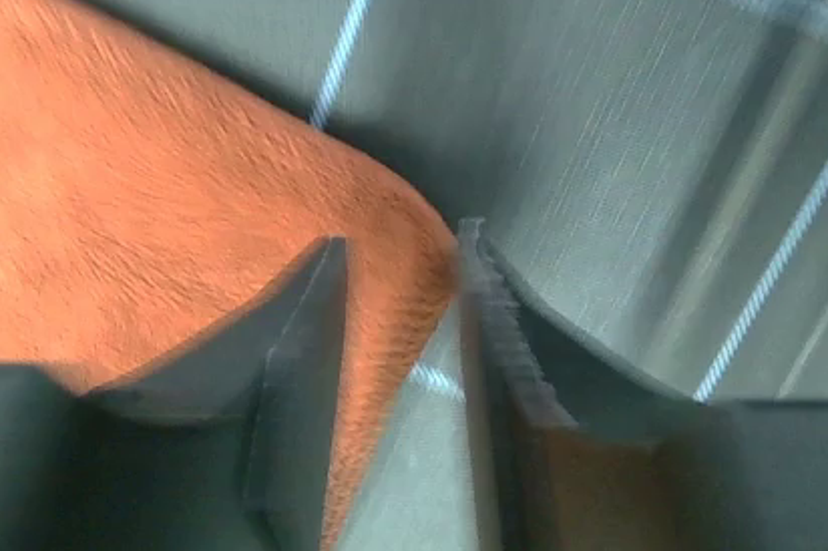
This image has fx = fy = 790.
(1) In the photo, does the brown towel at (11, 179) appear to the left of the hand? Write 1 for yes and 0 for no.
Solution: 1
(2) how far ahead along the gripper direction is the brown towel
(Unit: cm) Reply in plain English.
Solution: Still 3.1 cm.
